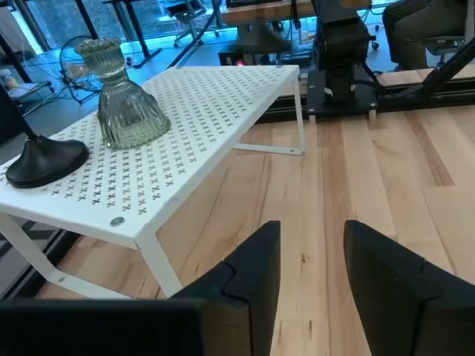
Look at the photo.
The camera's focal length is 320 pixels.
1. Does the end effector have to travel left to line up with the white perforated stand @ (117, 199)?
Yes.
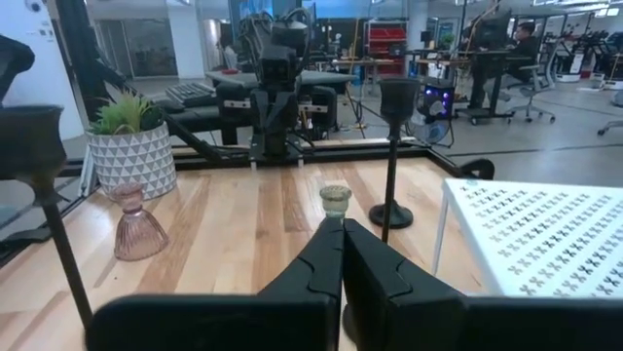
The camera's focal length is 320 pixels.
2. Does the end effector have to travel left to line up with the tall black holder @ (33, 157)?
Yes.
